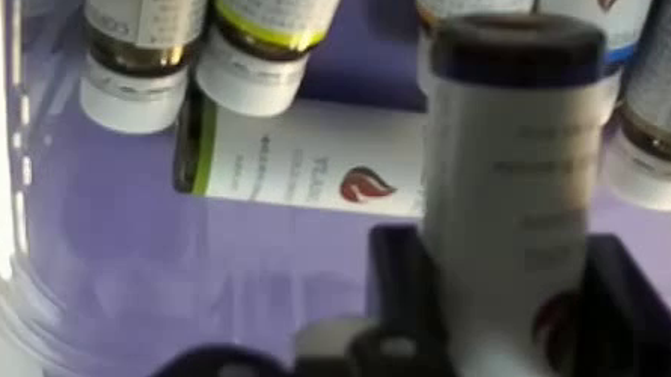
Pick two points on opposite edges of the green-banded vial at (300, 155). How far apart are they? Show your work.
Real span ≈ 2.3 cm
Edges: (298, 206), (304, 102)
Span in the image = √((304 − 298)² + (206 − 102)²) = 104 px
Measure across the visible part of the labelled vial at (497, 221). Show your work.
Real span ≈ 2.3 cm
Edges: (423, 219), (587, 225)
Span in the image = √((587 − 423)² + (225 − 219)²) = 164 px
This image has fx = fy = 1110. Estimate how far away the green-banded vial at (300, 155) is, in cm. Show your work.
Depth = focal length × real span / span in the image = 1110 × 2.3 / 104 = 24.5 cm
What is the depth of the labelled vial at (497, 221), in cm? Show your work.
Depth = focal length × real span / span in the image = 1110 × 2.3 / 164 = 15.6 cm
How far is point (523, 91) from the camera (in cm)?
14.6
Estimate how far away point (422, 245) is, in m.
0.157
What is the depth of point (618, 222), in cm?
28.2
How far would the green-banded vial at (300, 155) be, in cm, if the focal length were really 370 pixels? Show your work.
Depth = focal length × real span / span in the image = 370 × 2.3 / 104 = 8.2 cm
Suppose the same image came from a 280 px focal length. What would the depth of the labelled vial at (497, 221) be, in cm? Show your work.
Depth = focal length × real span / span in the image = 280 × 2.3 / 164 = 3.9 cm
